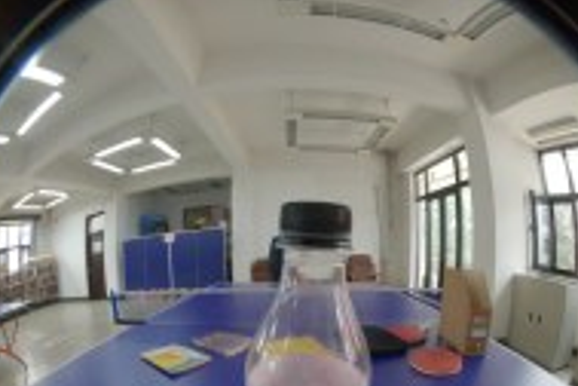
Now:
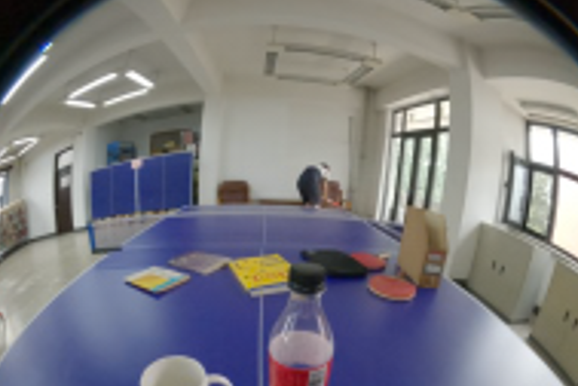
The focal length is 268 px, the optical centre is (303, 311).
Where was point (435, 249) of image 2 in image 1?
[479, 311]
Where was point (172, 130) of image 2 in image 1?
[204, 206]
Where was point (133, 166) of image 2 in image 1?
[166, 240]
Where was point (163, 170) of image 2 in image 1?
[196, 245]
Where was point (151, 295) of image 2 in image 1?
[166, 375]
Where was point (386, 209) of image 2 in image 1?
[420, 278]
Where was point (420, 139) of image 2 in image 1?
[444, 199]
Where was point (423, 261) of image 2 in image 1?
[467, 327]
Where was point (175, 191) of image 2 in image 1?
[209, 268]
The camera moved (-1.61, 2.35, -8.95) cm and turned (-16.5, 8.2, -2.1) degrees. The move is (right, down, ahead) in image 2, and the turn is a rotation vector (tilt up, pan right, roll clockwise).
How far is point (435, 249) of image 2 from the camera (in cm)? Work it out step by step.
In image 1: (479, 311)
Lens distortion: too large to triangulate
Estimated depth ≈ 81.3 cm
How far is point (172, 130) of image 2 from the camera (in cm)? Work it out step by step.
In image 1: (204, 206)
Lens distortion: too large to triangulate
Estimated depth ≈ 610.2 cm
